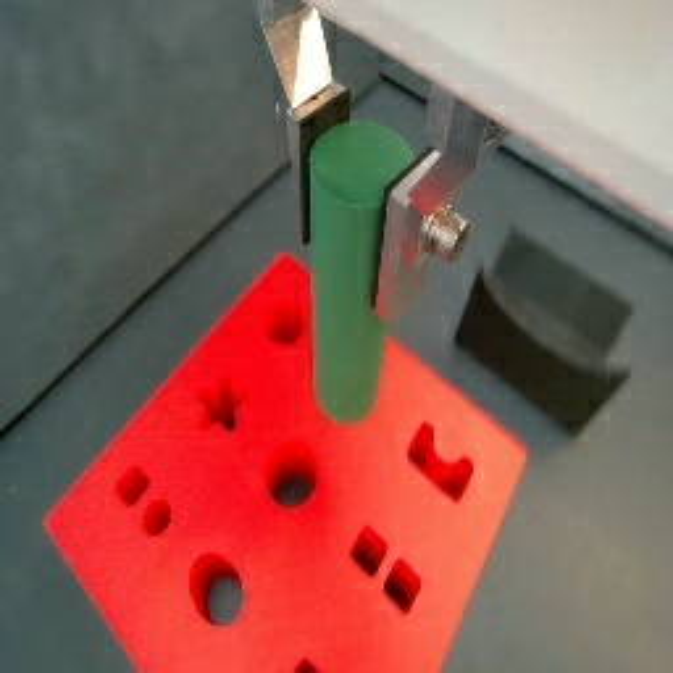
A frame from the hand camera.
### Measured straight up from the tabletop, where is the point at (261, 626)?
Its height is 4.9 centimeters.

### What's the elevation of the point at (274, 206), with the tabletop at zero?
It's 0.0 centimeters up.

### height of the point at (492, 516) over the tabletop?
It's 5.0 centimeters up.

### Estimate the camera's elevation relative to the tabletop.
It's 31.3 centimeters up.

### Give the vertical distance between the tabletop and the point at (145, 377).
It's 0.0 centimeters up.

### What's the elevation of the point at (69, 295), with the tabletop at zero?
Its height is 3.3 centimeters.

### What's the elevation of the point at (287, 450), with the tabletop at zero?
Its height is 3.9 centimeters.

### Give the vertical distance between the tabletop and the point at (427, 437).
Its height is 4.0 centimeters.

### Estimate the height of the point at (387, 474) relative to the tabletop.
Its height is 4.9 centimeters.

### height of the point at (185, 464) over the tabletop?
Its height is 4.9 centimeters.

